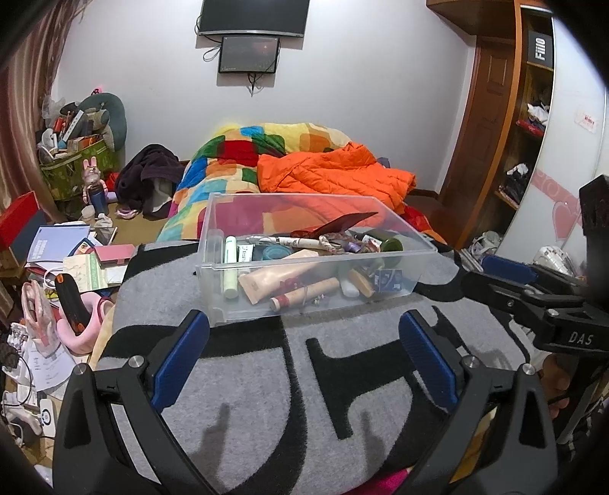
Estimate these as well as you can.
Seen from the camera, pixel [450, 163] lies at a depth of 2.08 m.
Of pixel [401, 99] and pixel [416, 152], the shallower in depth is pixel [401, 99].
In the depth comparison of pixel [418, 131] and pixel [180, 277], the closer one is pixel [180, 277].
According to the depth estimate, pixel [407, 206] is 0.81 m from the camera.
